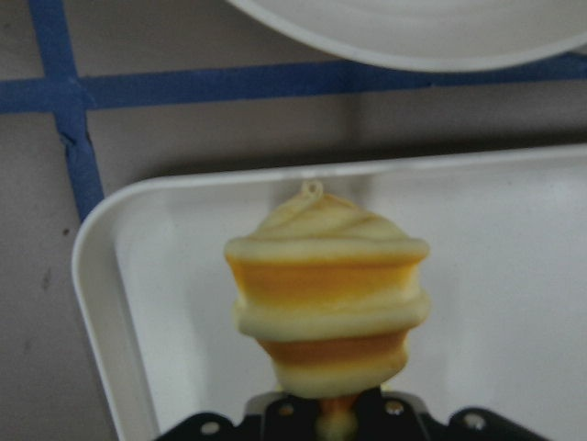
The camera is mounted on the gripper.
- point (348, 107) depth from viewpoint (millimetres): 137
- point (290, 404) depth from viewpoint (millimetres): 115
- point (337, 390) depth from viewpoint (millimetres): 109
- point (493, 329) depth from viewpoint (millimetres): 167
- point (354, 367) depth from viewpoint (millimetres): 109
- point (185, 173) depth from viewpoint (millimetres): 143
